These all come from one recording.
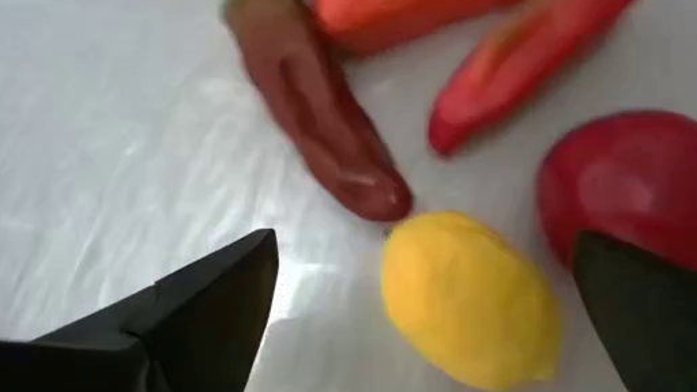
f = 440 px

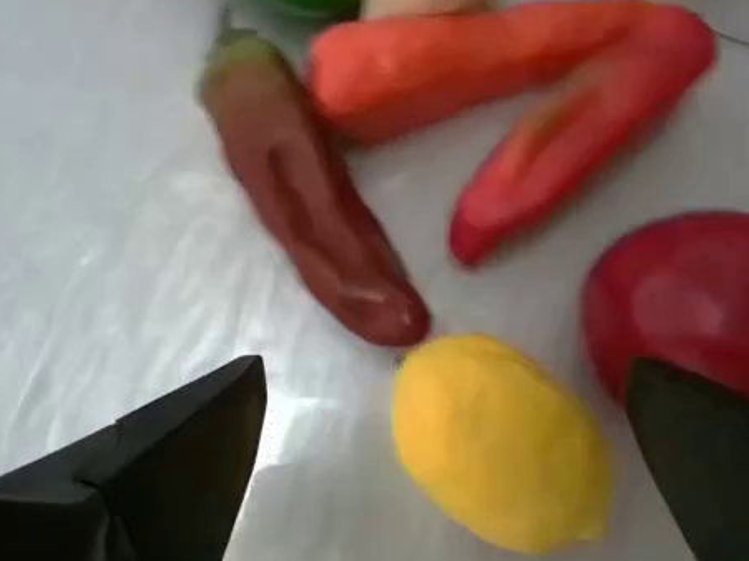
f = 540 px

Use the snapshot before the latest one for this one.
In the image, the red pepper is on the right.
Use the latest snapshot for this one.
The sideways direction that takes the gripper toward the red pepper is right.
